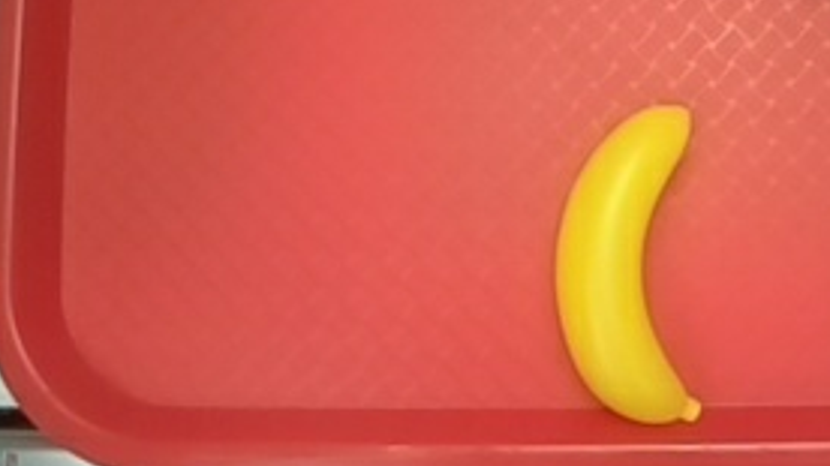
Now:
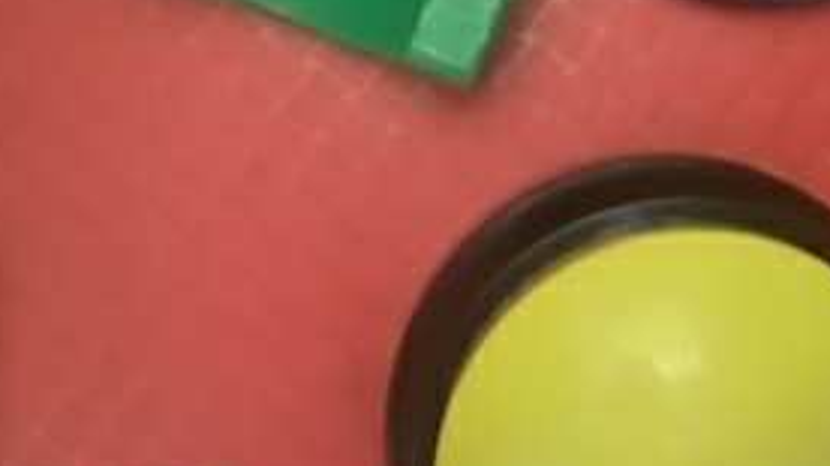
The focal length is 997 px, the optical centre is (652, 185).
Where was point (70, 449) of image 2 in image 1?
[736, 209]
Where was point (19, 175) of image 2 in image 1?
[733, 62]
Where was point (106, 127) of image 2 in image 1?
[780, 44]
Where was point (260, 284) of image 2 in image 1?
out of view
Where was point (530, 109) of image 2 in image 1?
out of view
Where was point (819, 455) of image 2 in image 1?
out of view
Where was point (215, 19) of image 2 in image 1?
out of view
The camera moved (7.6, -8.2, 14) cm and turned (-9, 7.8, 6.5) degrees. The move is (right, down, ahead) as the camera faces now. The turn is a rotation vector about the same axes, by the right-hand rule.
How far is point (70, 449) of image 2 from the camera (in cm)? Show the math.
Same point in image 1: (736, 209)
Lens distortion: too large to triangulate
Depth ≈ 15.4 cm
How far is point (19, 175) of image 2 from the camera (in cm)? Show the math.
Same point in image 1: (733, 62)
Lens distortion: too large to triangulate
Depth ≈ 15.0 cm
